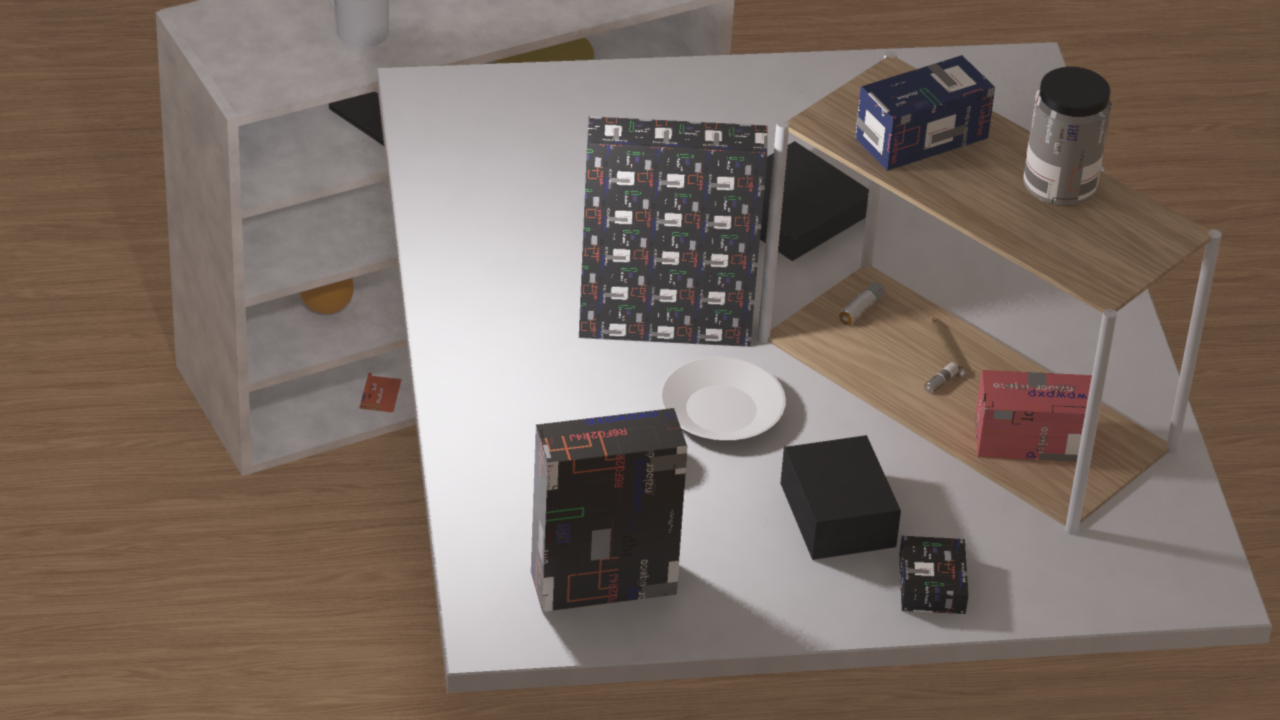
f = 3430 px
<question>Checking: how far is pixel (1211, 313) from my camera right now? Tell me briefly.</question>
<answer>Roughly 5.63 m.</answer>
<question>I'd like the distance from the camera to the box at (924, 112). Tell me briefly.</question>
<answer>Roughly 3.78 m.</answer>
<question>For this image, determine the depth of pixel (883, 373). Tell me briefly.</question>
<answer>Depth: 4.03 m.</answer>
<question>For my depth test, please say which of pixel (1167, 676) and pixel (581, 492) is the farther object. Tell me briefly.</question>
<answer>pixel (1167, 676)</answer>
